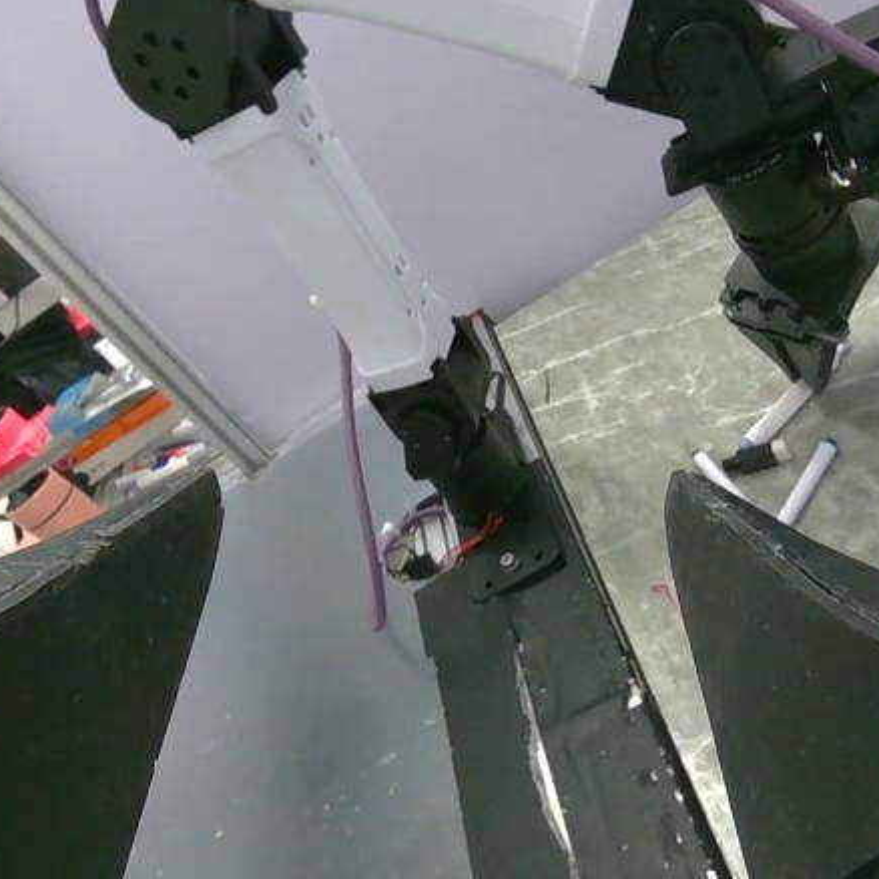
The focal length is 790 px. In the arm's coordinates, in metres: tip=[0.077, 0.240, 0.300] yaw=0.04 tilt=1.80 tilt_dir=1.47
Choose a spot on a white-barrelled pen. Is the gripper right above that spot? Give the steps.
White-barrelled pen: at (827, 448)
Going straight down, the gripper lands: below the picture
Offset right in the picture ≈ 0.082 m
Offset up in the picture ≈ 0.262 m
Picture right, in the arm's axes = (cos(yaw), sin(yaw)) = (cos(0.04), sin(0.04)) = (0.999, 0.040)
Picture up, in the arm's axes = (-sin(yaw), cos(yaw)) = (-0.040, 0.999)
Move = offset right × picture right + offset up × picture up = 0.082 × (0.999, 0.040) + 0.262 × (-0.040, 0.999) = (0.071, 0.265) m
New position = tip + move = (0.077, 0.240) + (0.071, 0.265) = (0.148, 0.505) m
Length of the move = √(0.071² + 0.265²) = 0.274 m
Lined up (within 0.02 m)? 0.274 ≥ 0.02, so no
